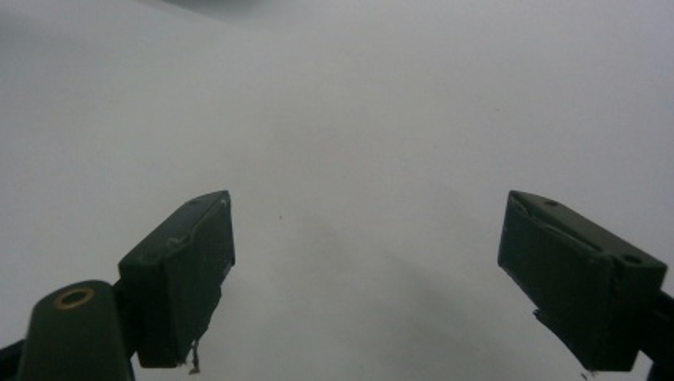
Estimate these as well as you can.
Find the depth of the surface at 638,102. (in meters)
Looks like 0.200 meters.
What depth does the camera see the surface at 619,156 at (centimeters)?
17.7 centimeters.
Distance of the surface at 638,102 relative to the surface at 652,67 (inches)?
Around 1.7 inches.
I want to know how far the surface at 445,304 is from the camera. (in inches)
The camera is 5.1 inches from the surface at 445,304.
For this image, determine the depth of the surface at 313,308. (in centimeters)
Somewhere near 12.4 centimeters.
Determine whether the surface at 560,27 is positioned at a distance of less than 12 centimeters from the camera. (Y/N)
N
